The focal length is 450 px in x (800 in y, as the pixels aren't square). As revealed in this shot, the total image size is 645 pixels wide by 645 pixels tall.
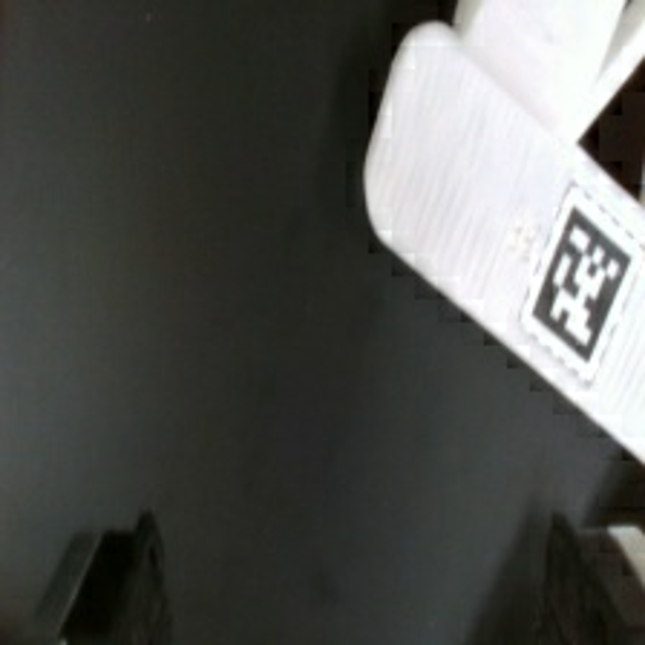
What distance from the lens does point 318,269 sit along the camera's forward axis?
0.15 m

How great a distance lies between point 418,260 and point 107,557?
0.289 ft

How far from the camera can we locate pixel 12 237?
0.501 feet

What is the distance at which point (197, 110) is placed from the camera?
143mm

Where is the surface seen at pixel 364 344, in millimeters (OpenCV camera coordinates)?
(13, 5, 156)

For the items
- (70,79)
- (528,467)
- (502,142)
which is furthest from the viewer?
(528,467)

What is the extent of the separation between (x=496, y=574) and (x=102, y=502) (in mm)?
149

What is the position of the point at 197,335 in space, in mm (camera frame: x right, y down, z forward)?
(-45, 4, 157)

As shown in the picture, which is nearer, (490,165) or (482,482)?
(490,165)

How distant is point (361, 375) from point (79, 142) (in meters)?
0.10

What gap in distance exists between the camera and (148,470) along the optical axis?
168 millimetres

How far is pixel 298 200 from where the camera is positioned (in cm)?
14.8

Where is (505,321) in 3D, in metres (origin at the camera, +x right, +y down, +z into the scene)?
(0.051, 0.001, 0.130)

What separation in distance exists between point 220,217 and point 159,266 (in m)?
0.02

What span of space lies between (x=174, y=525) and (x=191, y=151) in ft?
0.26

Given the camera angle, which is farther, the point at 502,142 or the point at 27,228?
the point at 27,228

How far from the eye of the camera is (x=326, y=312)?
15.5 cm

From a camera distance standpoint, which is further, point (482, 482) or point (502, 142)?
point (482, 482)

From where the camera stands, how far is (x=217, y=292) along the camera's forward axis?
0.506 ft

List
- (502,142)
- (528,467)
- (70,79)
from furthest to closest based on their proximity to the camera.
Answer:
(528,467), (70,79), (502,142)

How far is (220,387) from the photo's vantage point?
0.527ft

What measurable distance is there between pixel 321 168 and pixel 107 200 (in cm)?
7.0

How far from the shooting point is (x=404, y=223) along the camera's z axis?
12.7cm
